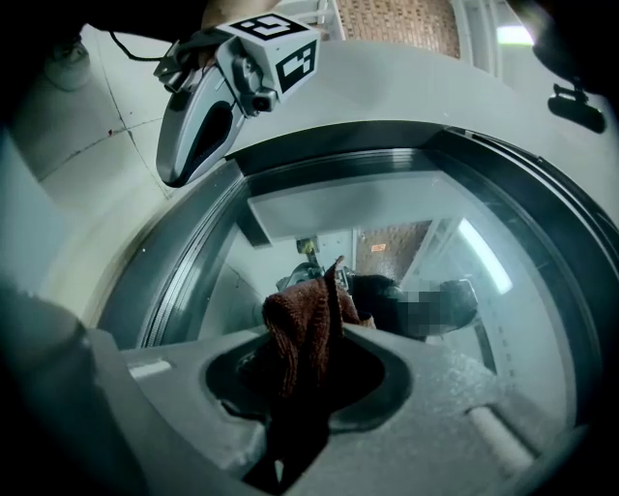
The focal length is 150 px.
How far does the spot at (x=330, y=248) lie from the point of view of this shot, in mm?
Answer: Looks like 2186 millimeters.
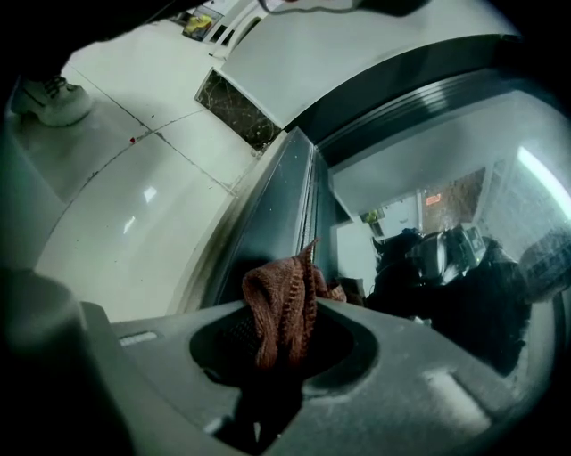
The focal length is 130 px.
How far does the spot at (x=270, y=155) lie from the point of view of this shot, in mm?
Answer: Looks like 237 millimeters.
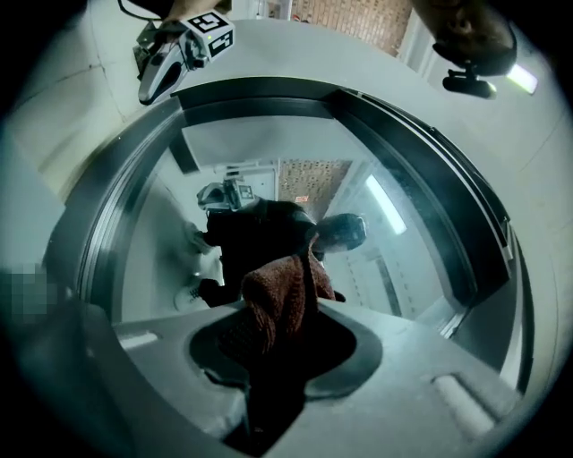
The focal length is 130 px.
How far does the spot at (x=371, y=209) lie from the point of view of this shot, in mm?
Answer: Looks like 2721 millimeters.
